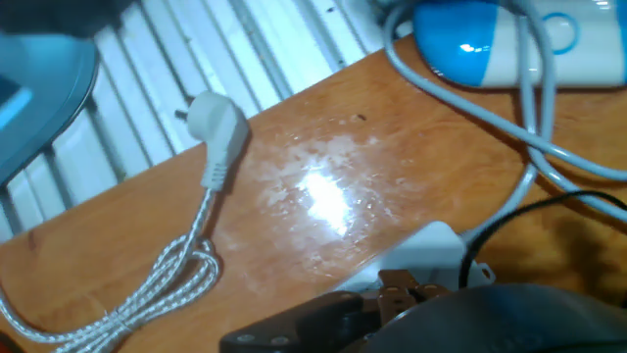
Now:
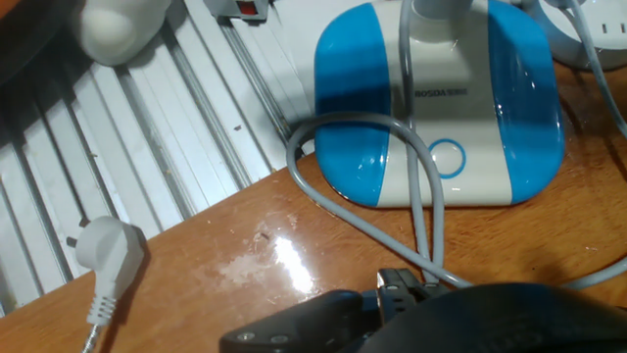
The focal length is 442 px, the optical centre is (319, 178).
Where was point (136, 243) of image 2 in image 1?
[241, 118]
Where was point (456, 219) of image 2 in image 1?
[559, 102]
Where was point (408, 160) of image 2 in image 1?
[517, 36]
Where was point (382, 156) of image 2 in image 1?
[489, 32]
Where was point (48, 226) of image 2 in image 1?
[151, 104]
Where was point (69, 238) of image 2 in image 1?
[177, 112]
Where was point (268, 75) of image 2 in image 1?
out of view
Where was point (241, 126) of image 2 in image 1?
[333, 9]
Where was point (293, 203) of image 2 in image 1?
[389, 85]
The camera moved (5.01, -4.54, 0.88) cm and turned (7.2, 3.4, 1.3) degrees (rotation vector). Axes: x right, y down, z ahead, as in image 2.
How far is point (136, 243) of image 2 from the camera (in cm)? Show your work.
Match in image 1: (241, 118)
Lens distortion: small
Without the rotation = (241, 118) rotated by (-7.2, -3.4, -1.3) degrees = (214, 176)
Disparity in x = 214 − 136 = 78 px
Pixels from centre = 214 − 319 = -105 px
Depth = (focal length × move right − pixels from centre × move ahead) ÷ disparity = (442 × 5.01 − (-105) × 0.88) ÷ 78 = (2214.42 − (-92.4)) ÷ 78 = 2306.82 ÷ 78 = 29.6 cm
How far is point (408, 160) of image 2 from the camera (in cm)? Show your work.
Match in image 1: (517, 36)
Lens distortion: small
Without the rotation = (517, 36) rotated by (-7.2, -3.4, -1.3) degrees = (478, 94)
Disparity in x = 478 − 408 = 70 px
Pixels from centre = 478 − 319 = 159 px
Depth = (focal length × move right − pixels from centre × move ahead) ÷ disparity = (442 × 5.01 − 159 × 0.88) ÷ 70 = (2214.42 − 139.92) ÷ 70 = 2074.5 ÷ 70 = 29.6 cm
